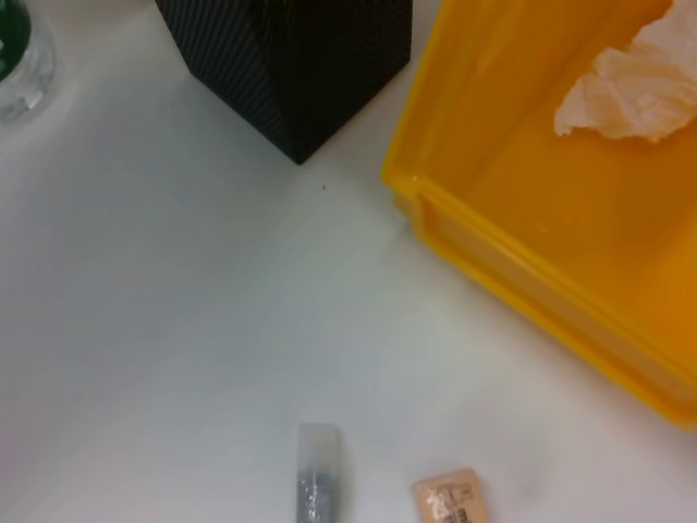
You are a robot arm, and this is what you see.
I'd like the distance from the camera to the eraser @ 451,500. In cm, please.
22.9 cm, roughly.
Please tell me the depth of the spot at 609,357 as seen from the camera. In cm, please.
21.8 cm or so.
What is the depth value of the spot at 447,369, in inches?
The spot at 447,369 sits about 9.9 in away.
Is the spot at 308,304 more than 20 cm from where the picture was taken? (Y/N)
Y.
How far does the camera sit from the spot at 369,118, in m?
The spot at 369,118 sits about 0.287 m away.
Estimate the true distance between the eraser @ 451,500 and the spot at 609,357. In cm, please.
Roughly 7.2 cm.
